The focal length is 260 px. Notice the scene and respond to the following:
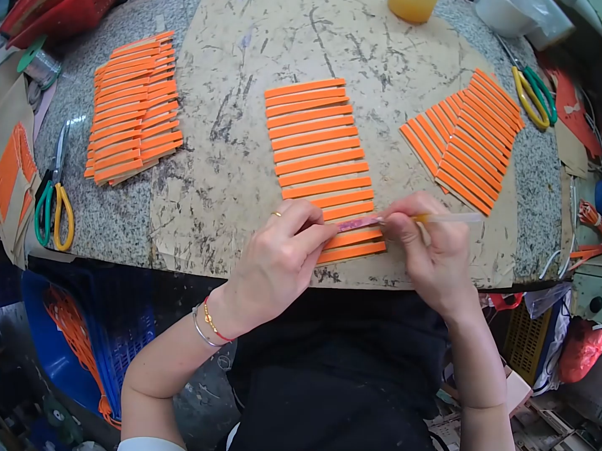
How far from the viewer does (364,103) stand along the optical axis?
0.871 ft

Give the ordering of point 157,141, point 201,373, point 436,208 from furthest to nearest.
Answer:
1. point 201,373
2. point 157,141
3. point 436,208

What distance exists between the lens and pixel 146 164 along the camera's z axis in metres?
0.265

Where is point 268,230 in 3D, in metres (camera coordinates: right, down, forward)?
(-0.025, 0.004, 0.201)

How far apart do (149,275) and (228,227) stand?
0.862m

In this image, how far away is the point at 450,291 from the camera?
184 millimetres

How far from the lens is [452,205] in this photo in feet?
0.860

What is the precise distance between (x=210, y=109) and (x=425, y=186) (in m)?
0.265

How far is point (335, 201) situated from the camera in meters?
0.265

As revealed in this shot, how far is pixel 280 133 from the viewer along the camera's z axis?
0.881 feet

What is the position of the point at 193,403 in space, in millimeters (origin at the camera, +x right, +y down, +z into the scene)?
(-536, 860, 954)

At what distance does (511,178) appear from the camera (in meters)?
0.255

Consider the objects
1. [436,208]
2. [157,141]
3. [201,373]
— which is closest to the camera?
[436,208]

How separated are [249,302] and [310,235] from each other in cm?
7.6

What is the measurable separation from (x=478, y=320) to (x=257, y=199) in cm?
26.7

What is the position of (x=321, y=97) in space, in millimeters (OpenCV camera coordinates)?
(22, -144, 266)

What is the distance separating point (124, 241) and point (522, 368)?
58.35 inches

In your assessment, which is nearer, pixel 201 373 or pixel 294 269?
pixel 294 269

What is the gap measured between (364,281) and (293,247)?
11.1cm

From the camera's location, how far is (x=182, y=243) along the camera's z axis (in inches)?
10.77

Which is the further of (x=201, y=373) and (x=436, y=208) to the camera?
(x=201, y=373)

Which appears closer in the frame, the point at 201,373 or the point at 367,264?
the point at 367,264

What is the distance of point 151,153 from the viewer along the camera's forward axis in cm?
26.1
